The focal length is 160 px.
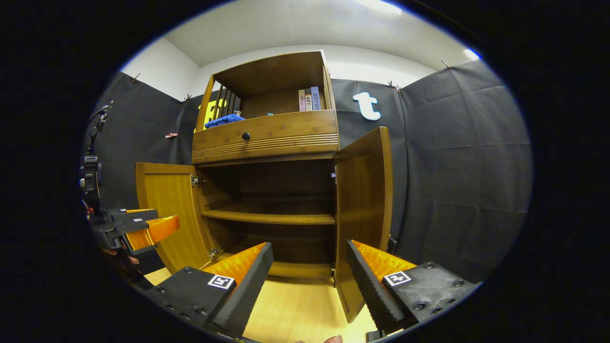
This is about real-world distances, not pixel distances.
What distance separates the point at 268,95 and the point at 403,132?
1.009 metres

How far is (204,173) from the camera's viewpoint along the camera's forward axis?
0.553 meters

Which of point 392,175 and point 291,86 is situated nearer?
point 392,175

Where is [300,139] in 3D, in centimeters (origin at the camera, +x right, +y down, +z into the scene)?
(-1.5, -12.0, 43.7)

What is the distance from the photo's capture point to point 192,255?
388 mm

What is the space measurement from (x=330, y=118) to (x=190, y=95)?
1.492 m

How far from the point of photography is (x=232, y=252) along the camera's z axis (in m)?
0.619

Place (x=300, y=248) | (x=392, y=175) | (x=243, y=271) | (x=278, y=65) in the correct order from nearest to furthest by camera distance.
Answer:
1. (x=243, y=271)
2. (x=392, y=175)
3. (x=278, y=65)
4. (x=300, y=248)

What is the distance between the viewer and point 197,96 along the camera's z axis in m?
0.935

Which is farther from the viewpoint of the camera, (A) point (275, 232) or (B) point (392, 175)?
(A) point (275, 232)

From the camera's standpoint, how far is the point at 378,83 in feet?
3.113

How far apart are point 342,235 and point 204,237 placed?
1.826ft

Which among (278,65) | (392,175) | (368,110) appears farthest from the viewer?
(368,110)

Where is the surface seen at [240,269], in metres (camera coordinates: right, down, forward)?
(-0.050, 0.082, 0.087)

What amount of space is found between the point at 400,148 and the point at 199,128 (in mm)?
1226

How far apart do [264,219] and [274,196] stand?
362 mm

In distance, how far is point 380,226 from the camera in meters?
0.167

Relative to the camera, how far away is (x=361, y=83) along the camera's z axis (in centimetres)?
96.1

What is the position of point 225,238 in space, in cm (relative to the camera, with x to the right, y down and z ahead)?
(-41.3, 36.9, 63.7)

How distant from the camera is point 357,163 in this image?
247 millimetres

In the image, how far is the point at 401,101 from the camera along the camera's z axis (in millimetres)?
927

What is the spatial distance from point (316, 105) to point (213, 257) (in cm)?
94.3

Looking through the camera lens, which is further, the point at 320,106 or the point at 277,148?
the point at 320,106
